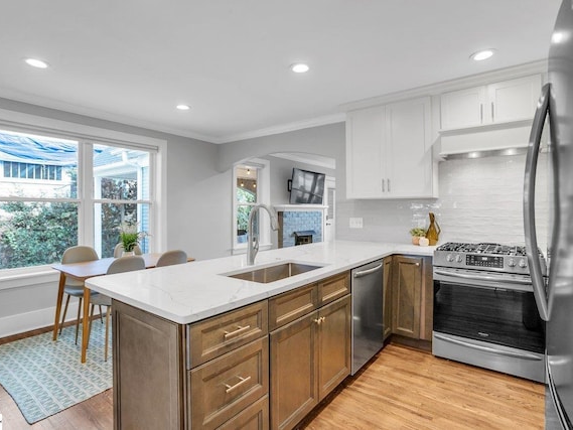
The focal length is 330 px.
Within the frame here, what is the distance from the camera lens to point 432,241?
3399mm

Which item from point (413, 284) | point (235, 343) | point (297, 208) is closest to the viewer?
point (235, 343)

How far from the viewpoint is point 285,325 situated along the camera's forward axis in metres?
1.68

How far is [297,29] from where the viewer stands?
216cm

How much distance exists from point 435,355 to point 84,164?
4.26 metres

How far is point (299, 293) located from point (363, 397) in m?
1.03

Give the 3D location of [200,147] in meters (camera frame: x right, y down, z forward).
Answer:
(-1.37, -1.08, 5.16)

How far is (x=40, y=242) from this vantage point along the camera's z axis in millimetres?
3562

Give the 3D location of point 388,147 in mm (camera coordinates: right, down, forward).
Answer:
(1059, -705, 3451)

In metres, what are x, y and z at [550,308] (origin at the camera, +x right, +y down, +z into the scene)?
(0.73, 0.26, 0.94)

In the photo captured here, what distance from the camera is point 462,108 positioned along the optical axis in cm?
307

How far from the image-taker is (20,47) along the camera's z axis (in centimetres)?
231

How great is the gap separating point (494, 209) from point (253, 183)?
409 cm

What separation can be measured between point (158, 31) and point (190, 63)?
0.49 m

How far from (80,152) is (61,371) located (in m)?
2.49

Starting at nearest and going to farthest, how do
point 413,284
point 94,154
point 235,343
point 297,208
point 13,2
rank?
1. point 235,343
2. point 13,2
3. point 413,284
4. point 94,154
5. point 297,208

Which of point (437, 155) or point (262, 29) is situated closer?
point (262, 29)

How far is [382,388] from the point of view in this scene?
2.36m

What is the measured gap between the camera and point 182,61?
8.49 ft

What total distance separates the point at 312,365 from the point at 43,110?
3781 mm

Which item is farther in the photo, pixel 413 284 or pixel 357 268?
pixel 413 284

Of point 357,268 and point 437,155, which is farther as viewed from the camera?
point 437,155

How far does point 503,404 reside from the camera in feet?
7.16
